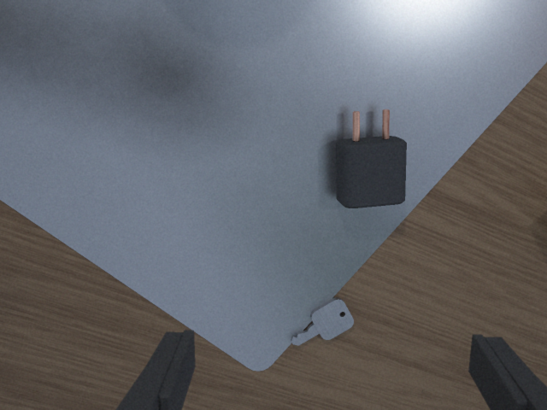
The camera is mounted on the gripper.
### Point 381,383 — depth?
About 0.412 metres

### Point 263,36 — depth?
About 0.327 metres

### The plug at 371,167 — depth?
About 0.335 metres

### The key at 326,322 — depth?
About 0.384 metres

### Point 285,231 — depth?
About 0.364 metres

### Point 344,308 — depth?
About 0.384 metres

